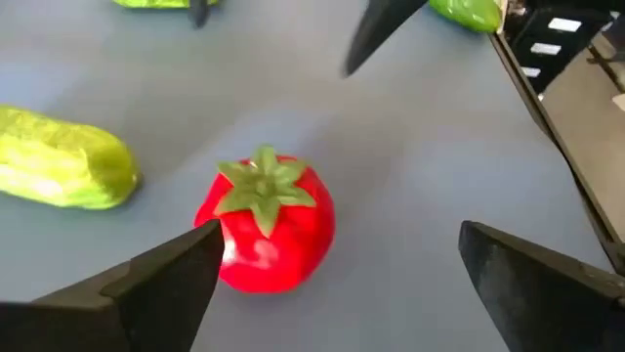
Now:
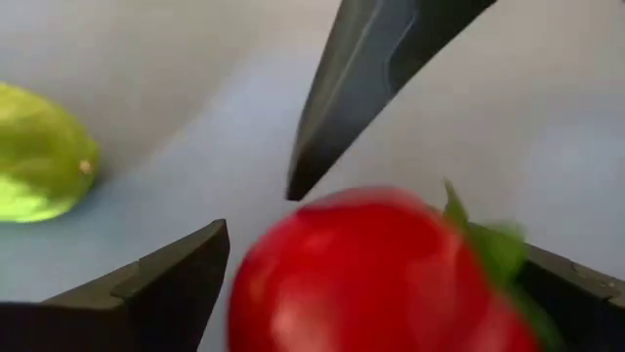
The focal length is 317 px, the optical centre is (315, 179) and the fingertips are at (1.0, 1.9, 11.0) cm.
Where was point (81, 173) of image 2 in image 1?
[131, 182]
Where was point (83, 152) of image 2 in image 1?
[134, 169]
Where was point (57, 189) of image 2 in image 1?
[117, 190]
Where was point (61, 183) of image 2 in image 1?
[120, 187]
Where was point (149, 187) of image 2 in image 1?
[172, 191]
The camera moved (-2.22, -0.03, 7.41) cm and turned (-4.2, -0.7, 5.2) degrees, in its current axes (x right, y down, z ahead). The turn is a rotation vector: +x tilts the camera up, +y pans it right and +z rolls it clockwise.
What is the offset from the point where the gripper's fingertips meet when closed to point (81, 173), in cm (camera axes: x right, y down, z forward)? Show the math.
Same point in image 1: (131, 182)
Lens distortion: small
With the camera's turn undone = (131, 182) rotated by (4.2, 0.7, -5.2) degrees = (136, 175)
Shift in x = 136 - 81 = 55 px
Pixels from centre = 136 - 315 = -179 px
Depth = (focal length × move right - pixels from centre × move ahead) / shift = (317 × (-2.22) - (-179) × 7.41) / 55 = (-703.74 - (-1326.39)) / 55 = 622.65 / 55 = 11.3 cm
Right of the camera = (x - centre x) × depth / focal length = (81 - 315) × 11.3 / 317 = -8.3 cm
Down from the camera = (y - centre y) × depth / focal length = (173 - 179) × 11.3 / 317 = -0.2 cm
Offset = (right, down, depth) - fingertips = (-8.3, -0.2, 11.3) - (1.0, 1.9, 11.0) = (-9.3, -2.1, 0.3) cm
Between the fingers? no
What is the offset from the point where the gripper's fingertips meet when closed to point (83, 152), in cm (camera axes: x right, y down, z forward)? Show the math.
Same point in image 1: (134, 169)
Lens distortion: small
With the camera's turn undone = (134, 169) rotated by (4.2, 0.7, -5.2) degrees = (137, 162)
Shift in x = 137 - 83 = 54 px
Pixels from centre = 137 - 315 = -178 px
Depth = (focal length × move right - pixels from centre × move ahead) / shift = (317 × (-2.22) - (-178) × 7.41) / 54 = (-703.74 - (-1318.98)) / 54 = 615.24 / 54 = 11.4 cm
Right of the camera = (x - centre x) × depth / focal length = (83 - 315) × 11.4 / 317 = -8.3 cm
Down from the camera = (y - centre y) × depth / focal length = (152 - 179) × 11.4 / 317 = -1.0 cm
Offset = (right, down, depth) - fingertips = (-8.3, -1.0, 11.4) - (1.0, 1.9, 11.0) = (-9.3, -2.9, 0.4) cm
Between the fingers? no
